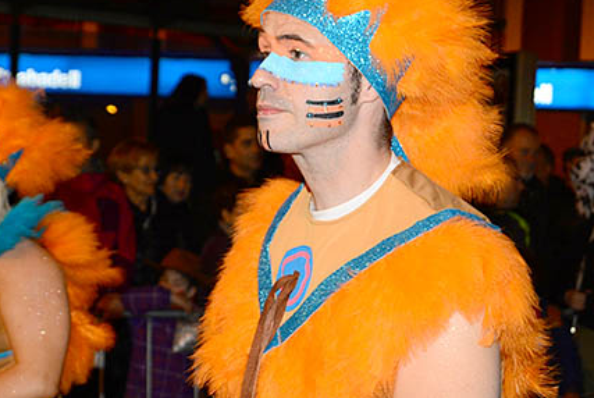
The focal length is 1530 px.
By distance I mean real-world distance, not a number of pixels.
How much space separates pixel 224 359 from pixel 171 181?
619 centimetres

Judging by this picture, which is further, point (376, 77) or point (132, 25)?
point (132, 25)

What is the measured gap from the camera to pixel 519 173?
8.69 m

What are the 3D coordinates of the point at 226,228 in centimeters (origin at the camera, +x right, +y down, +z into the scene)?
(-40, 17, 875)

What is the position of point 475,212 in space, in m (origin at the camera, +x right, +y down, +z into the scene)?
(0.34, 0.02, 2.90)

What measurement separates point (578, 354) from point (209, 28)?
5.81m

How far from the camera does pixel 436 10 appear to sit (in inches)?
112

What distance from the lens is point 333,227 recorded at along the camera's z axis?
2.96m

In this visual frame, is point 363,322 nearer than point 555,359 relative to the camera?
Yes

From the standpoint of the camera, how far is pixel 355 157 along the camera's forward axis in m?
2.93

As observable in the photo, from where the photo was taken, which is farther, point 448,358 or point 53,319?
point 53,319

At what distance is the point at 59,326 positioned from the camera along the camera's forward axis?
176 inches

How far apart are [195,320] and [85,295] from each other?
3.63m

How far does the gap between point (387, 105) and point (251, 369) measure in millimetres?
573

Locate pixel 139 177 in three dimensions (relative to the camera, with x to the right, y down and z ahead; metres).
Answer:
(-0.91, -0.12, 8.93)

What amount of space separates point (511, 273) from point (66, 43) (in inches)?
921

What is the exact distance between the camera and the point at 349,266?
9.29 feet

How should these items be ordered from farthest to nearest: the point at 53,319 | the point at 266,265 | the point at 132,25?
the point at 132,25 > the point at 53,319 > the point at 266,265

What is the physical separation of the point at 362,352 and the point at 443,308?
0.52ft

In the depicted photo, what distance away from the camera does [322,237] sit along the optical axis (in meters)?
2.97

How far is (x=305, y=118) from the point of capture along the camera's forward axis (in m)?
2.86

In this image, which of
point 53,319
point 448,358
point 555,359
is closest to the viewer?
point 448,358

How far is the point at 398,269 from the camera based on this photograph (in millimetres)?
2718
